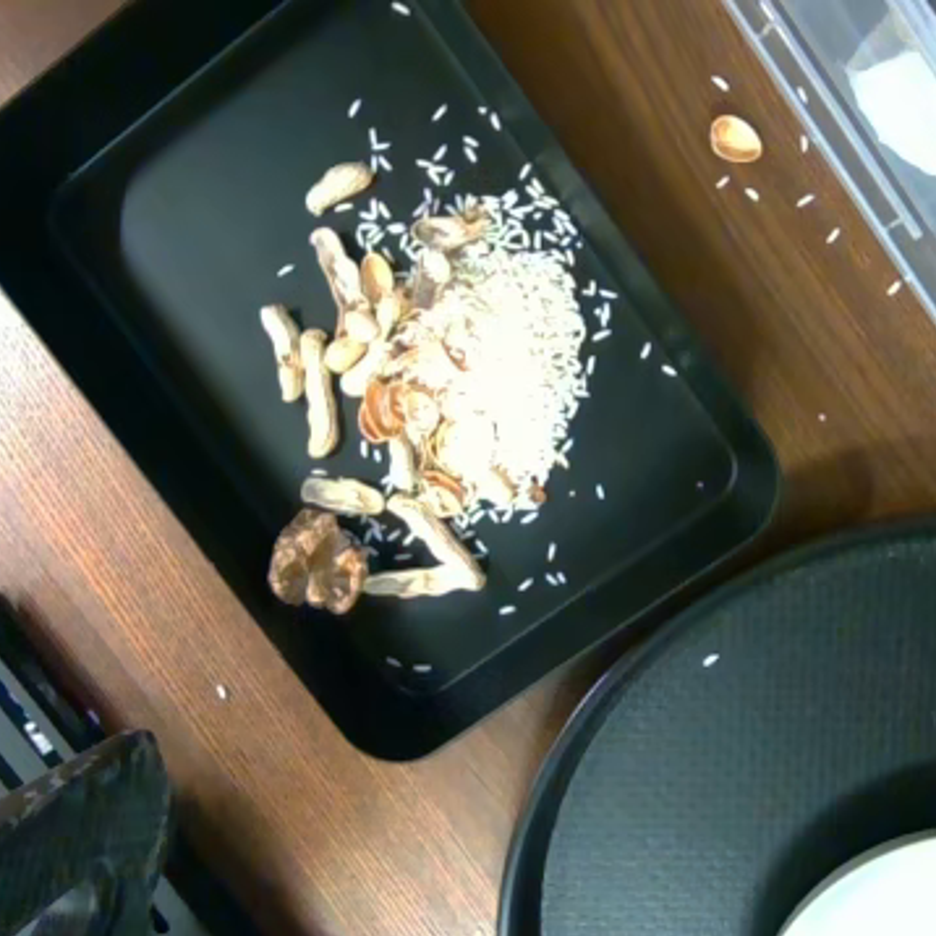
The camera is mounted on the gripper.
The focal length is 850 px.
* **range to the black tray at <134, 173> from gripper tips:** 0.327 metres
